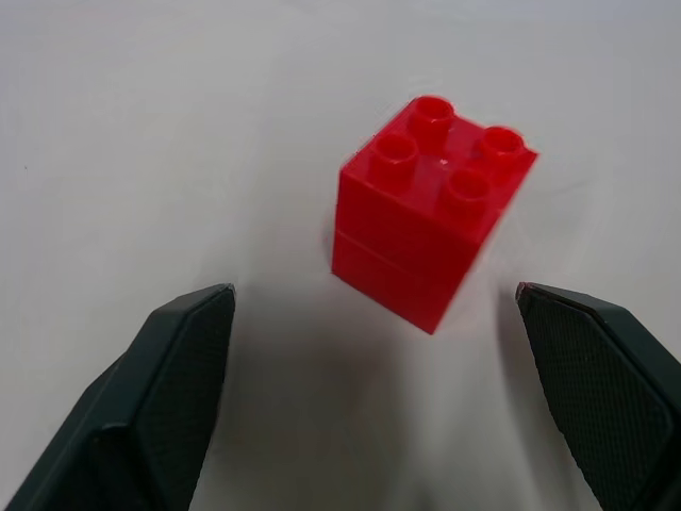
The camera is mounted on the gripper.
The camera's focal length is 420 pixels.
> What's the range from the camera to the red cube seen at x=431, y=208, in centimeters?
Around 7.7 centimeters.
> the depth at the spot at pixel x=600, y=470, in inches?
Around 2.7 inches.
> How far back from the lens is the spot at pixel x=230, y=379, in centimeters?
Around 9.2 centimeters.
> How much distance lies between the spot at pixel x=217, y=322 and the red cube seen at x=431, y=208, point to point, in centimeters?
Around 4.6 centimeters.
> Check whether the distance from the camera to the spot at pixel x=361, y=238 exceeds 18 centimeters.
No.
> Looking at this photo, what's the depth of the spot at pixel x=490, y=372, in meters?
Around 0.097 meters.
